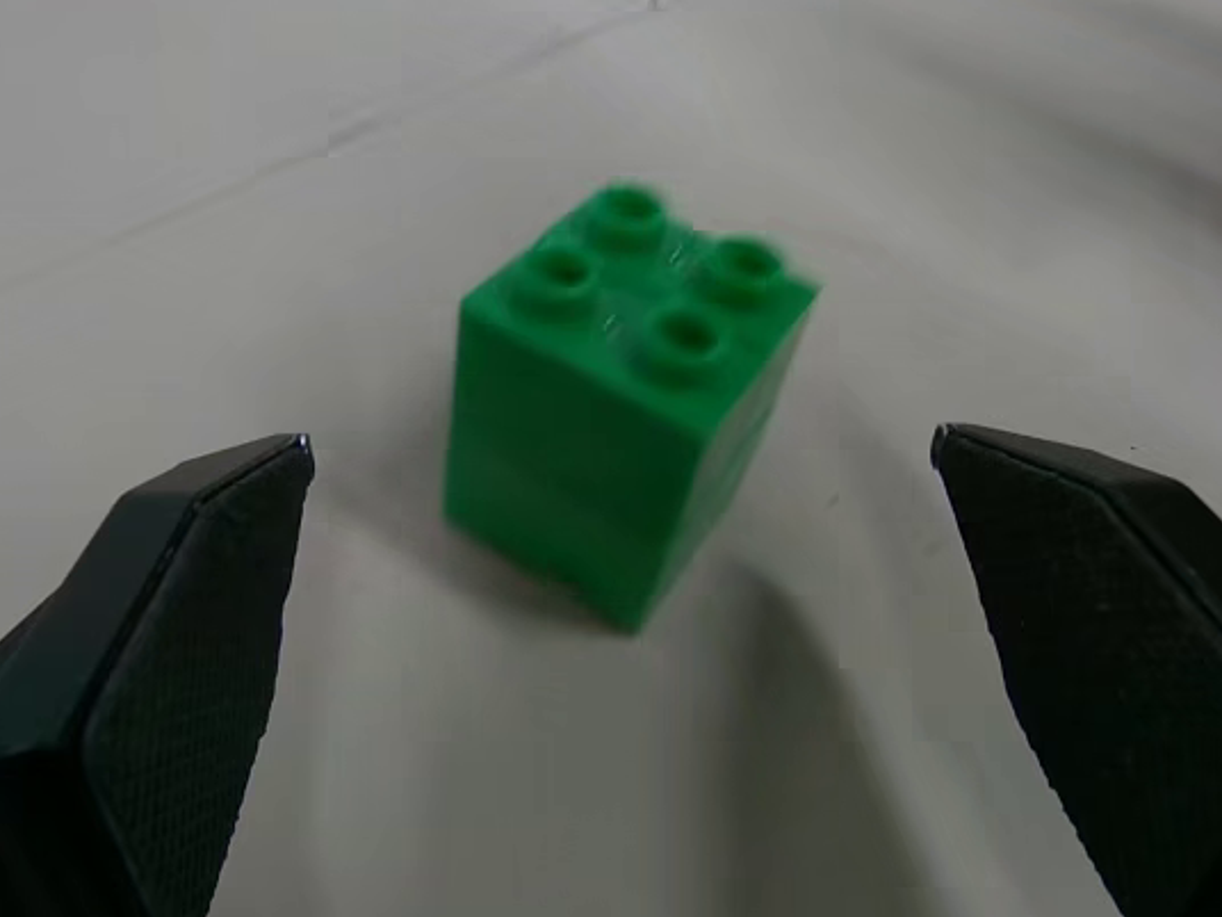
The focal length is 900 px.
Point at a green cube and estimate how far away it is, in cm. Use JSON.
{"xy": [625, 354], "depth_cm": 10.2}
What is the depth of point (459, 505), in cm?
12.5
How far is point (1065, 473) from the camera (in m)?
0.079
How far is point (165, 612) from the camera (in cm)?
6.4
